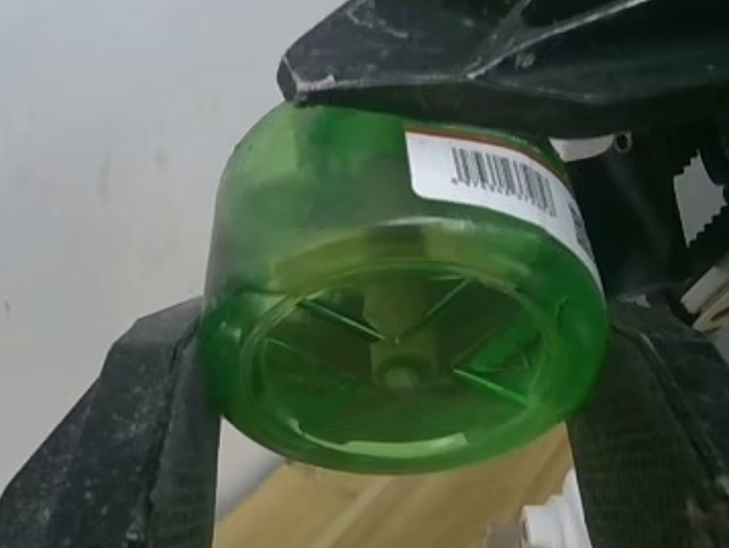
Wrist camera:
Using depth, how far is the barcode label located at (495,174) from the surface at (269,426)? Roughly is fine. 4 centimetres
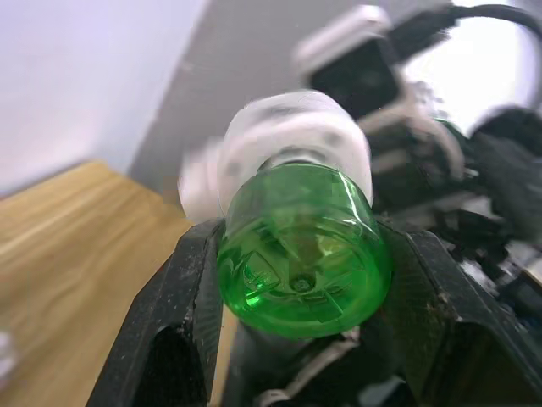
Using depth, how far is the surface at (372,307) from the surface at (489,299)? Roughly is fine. 3 centimetres
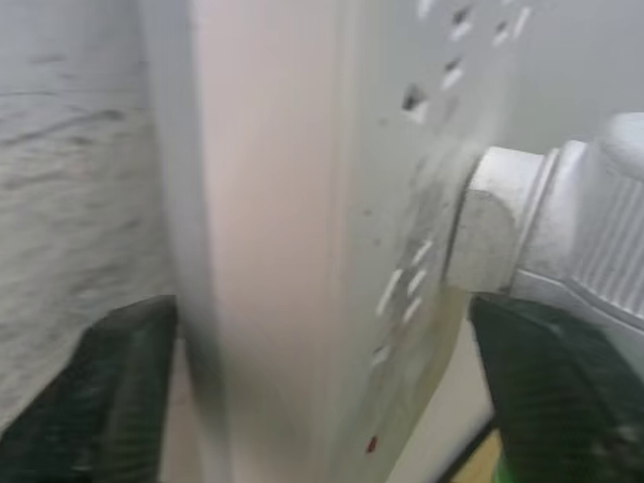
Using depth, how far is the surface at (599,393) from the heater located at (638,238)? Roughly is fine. 3 centimetres
